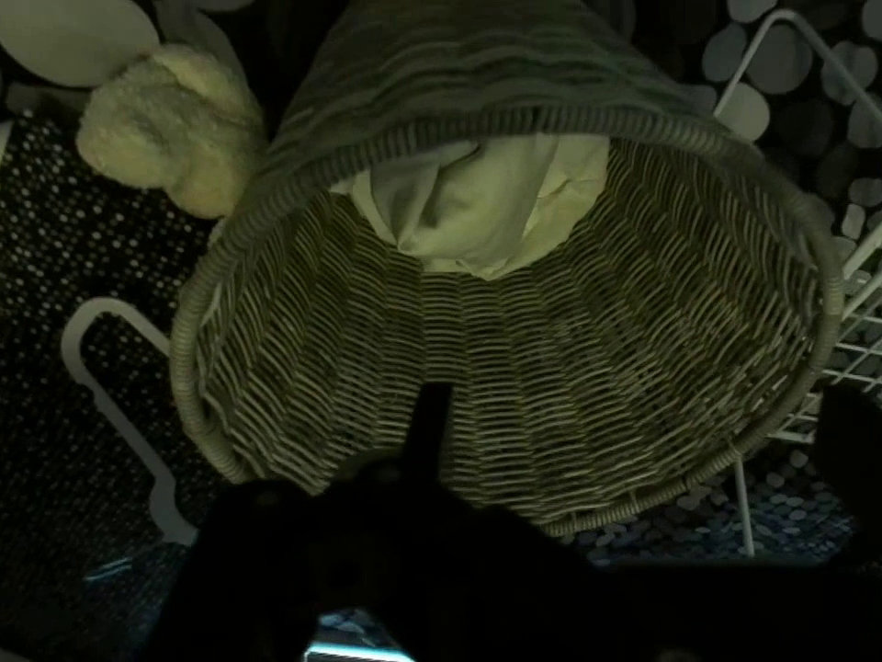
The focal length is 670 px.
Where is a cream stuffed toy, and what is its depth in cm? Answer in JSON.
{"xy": [174, 130], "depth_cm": 41.1}
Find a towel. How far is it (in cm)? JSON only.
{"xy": [491, 208], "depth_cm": 39.5}
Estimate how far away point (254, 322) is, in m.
0.34
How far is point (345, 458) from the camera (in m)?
0.37
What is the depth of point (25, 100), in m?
0.45
